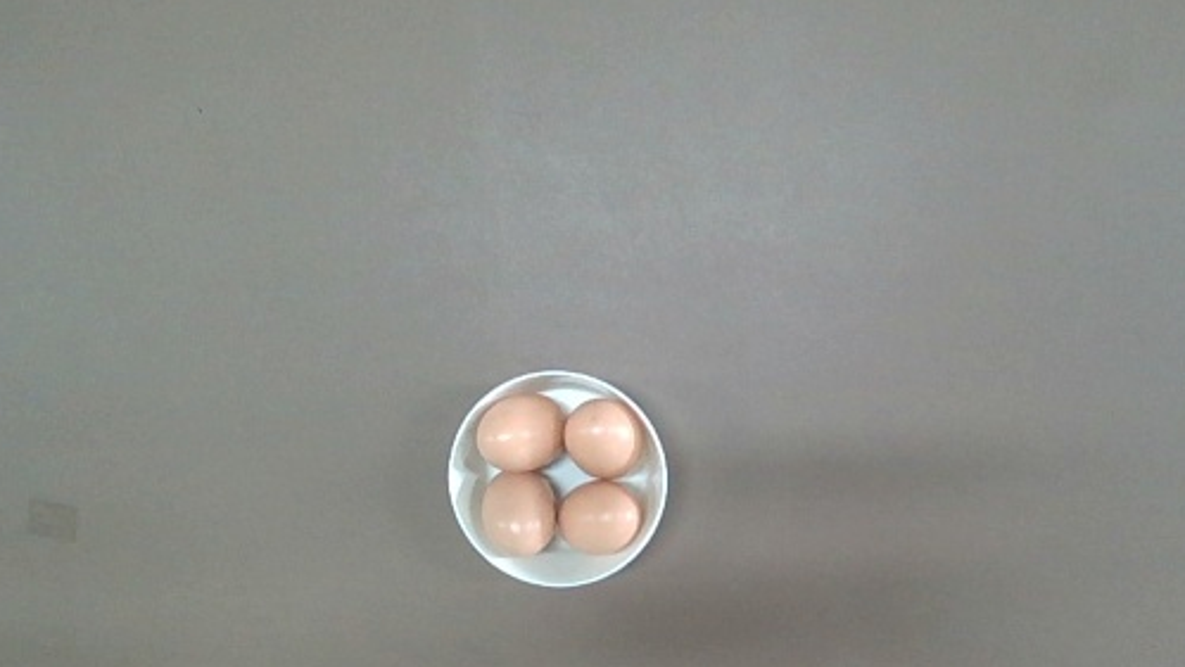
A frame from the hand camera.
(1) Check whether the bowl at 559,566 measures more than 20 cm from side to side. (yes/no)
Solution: No
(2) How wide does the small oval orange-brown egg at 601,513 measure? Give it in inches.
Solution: 1.8 in
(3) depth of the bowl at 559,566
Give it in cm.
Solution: 51.5 cm
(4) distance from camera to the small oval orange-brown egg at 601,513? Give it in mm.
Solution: 503 mm
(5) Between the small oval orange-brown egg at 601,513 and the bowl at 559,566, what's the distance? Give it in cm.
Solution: 4.1 cm
